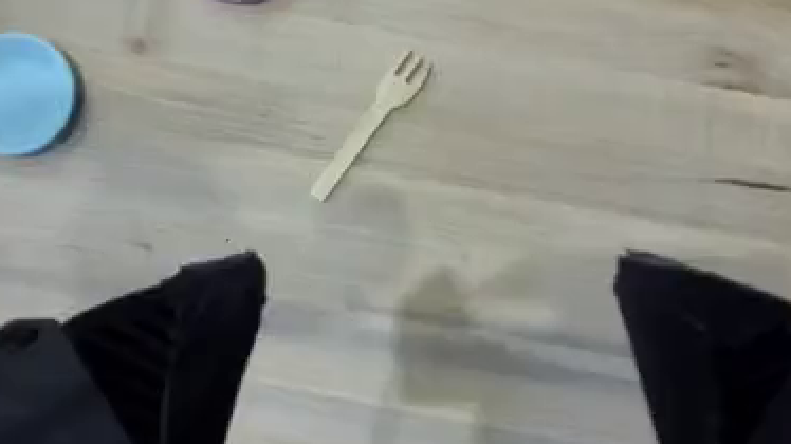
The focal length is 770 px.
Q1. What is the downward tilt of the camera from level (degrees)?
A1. 84

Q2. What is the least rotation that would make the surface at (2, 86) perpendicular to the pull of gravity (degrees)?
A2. 2

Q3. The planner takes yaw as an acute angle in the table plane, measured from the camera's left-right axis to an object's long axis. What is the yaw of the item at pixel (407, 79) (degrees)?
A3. 52

